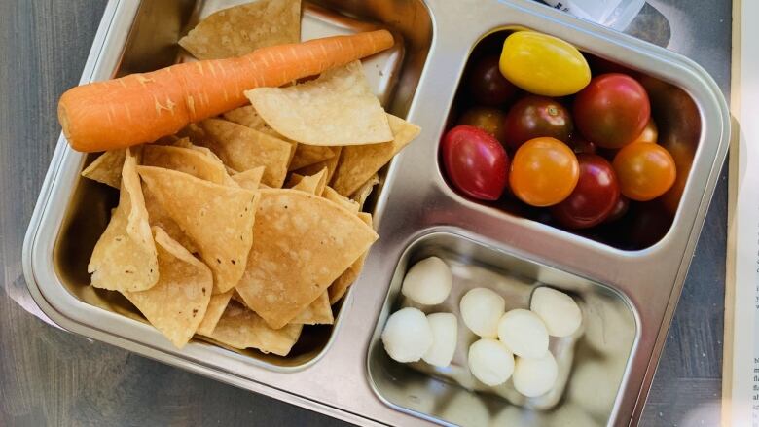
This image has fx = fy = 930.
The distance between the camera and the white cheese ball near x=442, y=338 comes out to 40.4 centimeters.
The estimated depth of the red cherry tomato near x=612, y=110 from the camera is 38.1 centimeters.
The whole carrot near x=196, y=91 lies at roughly 37.7 centimeters from the camera.
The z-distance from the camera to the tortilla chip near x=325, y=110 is 38.3 centimeters.
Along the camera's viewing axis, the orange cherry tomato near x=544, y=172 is 37.2 centimeters out.
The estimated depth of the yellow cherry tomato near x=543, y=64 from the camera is 37.6 centimeters.
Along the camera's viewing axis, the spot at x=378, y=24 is 42.4 centimeters out.
